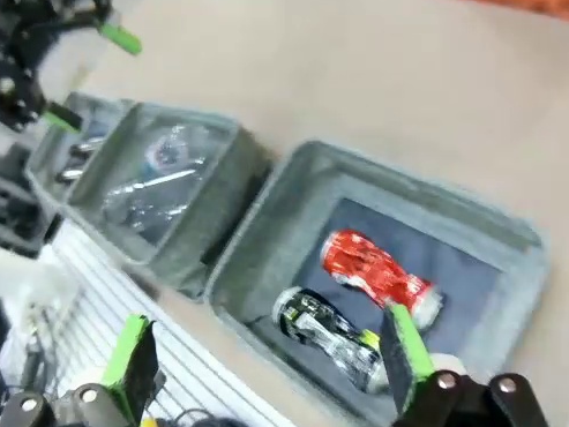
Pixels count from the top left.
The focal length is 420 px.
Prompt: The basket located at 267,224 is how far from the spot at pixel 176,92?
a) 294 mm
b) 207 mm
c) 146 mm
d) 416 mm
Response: d

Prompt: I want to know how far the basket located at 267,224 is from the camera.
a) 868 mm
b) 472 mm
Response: b

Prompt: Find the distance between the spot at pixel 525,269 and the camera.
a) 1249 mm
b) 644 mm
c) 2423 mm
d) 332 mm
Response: d

